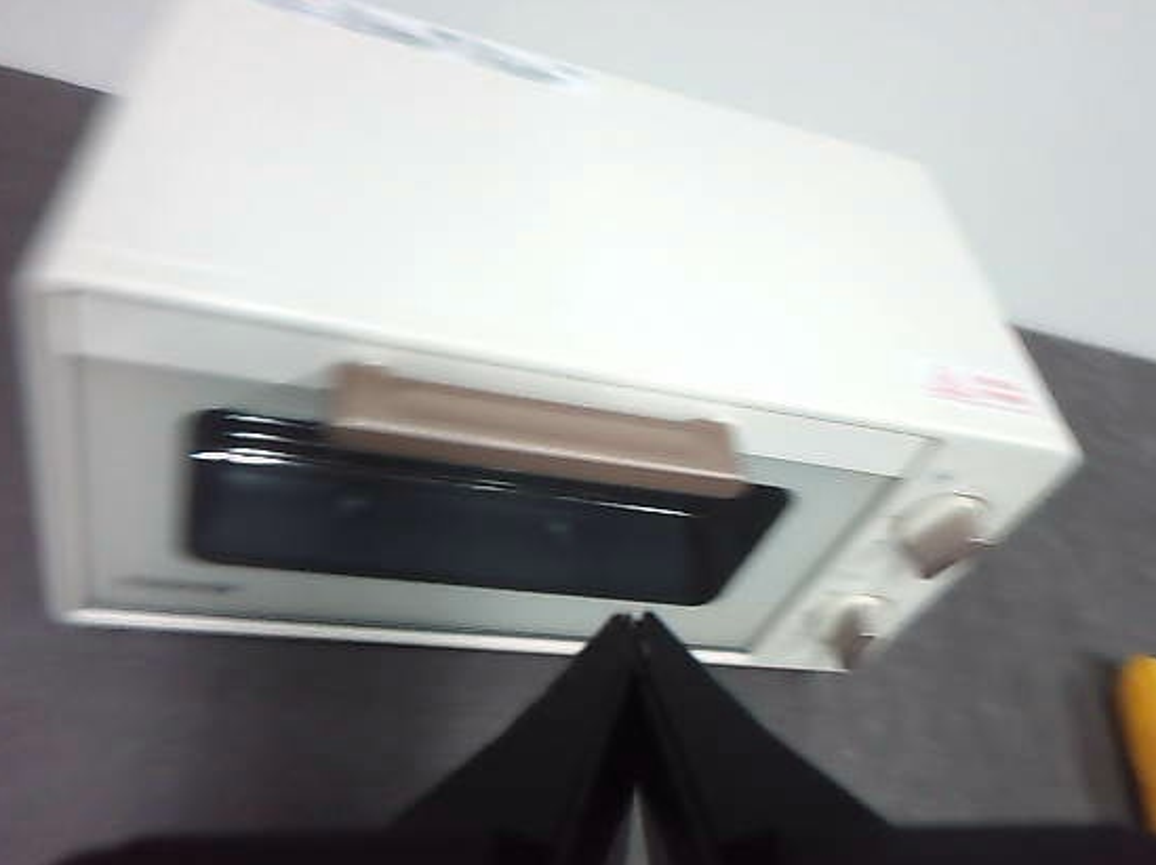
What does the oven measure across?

36.7 centimetres

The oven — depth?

31.8 centimetres

